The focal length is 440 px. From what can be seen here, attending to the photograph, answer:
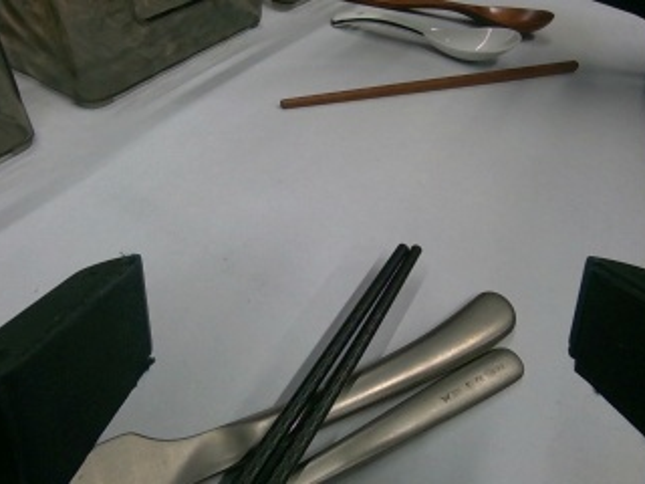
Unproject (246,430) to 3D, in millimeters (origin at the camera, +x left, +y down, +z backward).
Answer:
(22, 54, -124)

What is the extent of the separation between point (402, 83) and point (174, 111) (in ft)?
0.46

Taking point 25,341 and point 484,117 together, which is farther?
point 484,117

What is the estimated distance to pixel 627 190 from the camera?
0.25 m

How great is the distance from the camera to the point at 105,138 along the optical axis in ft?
0.66

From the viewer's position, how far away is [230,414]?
0.430ft

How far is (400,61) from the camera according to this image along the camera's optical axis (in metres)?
0.30

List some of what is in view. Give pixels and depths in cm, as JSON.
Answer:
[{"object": "black chopsticks", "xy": [337, 364], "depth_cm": 13.9}]

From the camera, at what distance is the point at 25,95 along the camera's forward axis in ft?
0.69

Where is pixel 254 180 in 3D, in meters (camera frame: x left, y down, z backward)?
(0.031, -0.028, -0.200)

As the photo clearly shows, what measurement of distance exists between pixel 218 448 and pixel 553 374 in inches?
4.72

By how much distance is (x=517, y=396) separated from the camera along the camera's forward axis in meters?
0.15

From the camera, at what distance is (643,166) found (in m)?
0.27

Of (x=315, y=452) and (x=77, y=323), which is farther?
(x=315, y=452)

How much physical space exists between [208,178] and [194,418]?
105 mm

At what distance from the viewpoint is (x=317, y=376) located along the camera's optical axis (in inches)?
5.20

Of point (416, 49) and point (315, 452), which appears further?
point (416, 49)

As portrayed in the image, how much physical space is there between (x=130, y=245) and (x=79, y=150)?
0.06 metres
